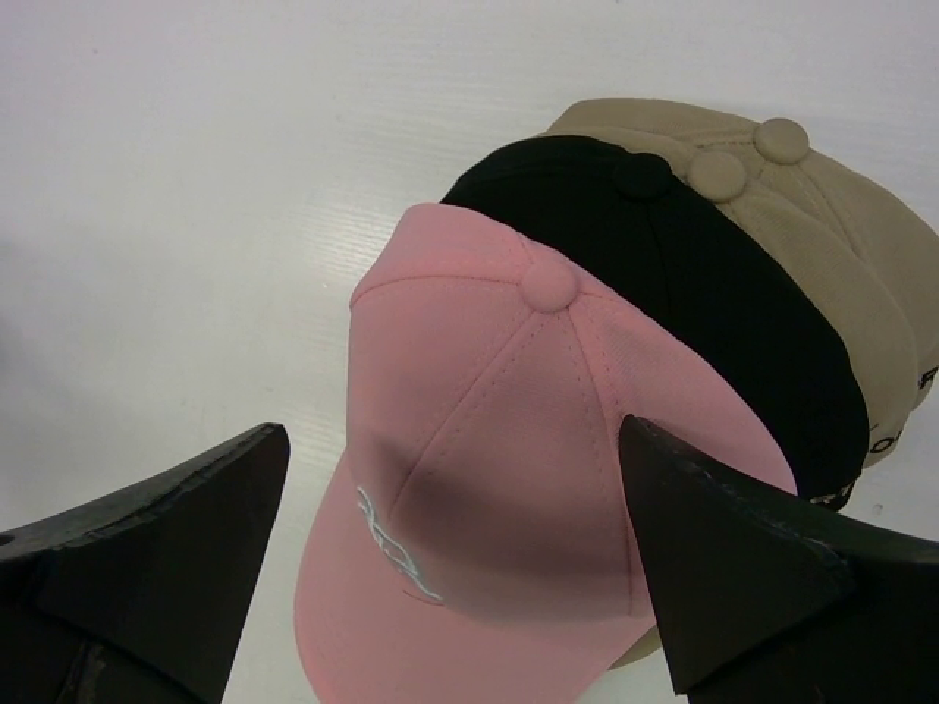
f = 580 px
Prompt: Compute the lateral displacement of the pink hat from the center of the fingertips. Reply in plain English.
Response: For the pink hat: 0.5 centimetres to the right.

